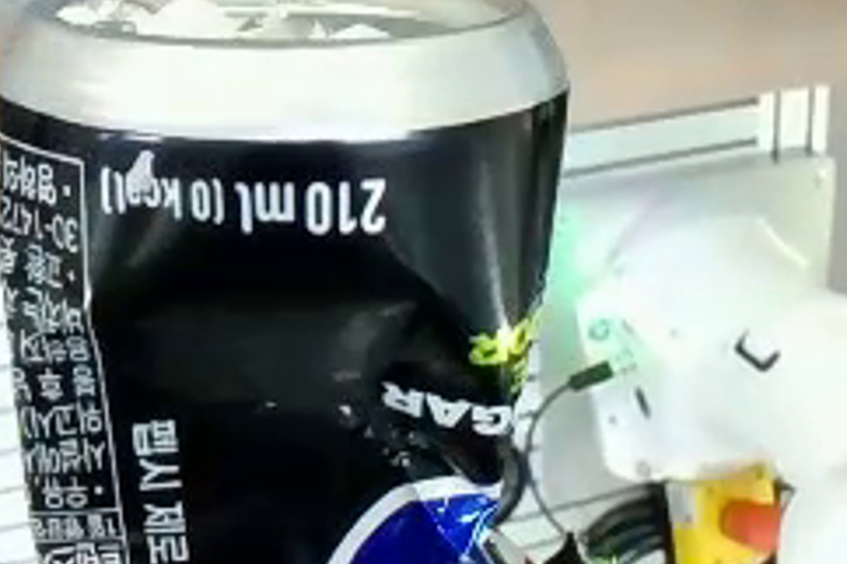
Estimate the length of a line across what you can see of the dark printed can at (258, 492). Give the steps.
Real size ≈ 4.3 cm
Edge pixels: (29, 492), (498, 492)
Apparent size = 498 − 29 = 469 px
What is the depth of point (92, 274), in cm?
10.5
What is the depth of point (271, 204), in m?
0.098
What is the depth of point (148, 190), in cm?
10.0
